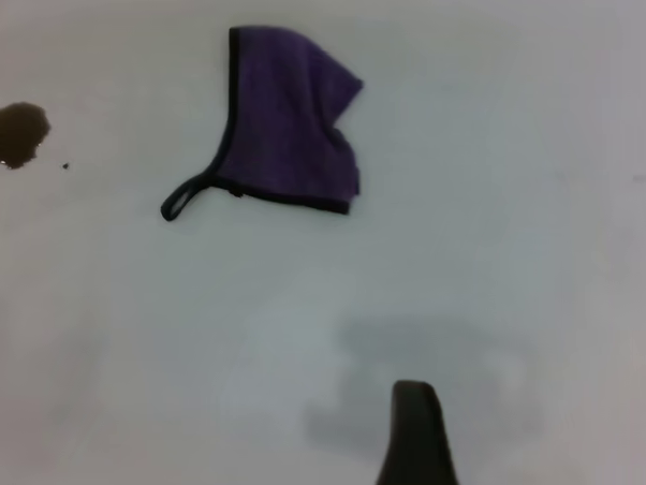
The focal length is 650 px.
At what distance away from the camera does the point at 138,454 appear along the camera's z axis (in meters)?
0.459

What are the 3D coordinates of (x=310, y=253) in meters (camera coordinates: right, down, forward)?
(-0.009, 0.008, 0.486)

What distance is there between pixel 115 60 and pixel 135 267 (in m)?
0.167

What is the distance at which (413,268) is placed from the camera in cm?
48.5

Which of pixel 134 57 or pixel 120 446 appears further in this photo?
pixel 134 57

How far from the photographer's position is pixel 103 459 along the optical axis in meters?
0.458

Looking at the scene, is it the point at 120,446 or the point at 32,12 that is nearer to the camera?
the point at 120,446

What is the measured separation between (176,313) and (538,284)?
266 mm

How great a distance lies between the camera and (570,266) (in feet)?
1.595

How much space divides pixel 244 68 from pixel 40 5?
17.4cm

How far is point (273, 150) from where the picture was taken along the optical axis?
1.626 feet

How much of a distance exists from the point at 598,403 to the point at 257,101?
0.333m

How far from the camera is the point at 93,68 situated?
0.513m

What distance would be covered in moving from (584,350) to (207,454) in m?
0.278

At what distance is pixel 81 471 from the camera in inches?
17.99

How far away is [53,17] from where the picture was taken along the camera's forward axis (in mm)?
521

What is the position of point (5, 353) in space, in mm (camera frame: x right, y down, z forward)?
(-229, 80, 471)

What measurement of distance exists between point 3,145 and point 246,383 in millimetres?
260

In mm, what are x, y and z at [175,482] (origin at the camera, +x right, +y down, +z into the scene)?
(-103, 168, 456)

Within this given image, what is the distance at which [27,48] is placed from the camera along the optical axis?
51.6 centimetres
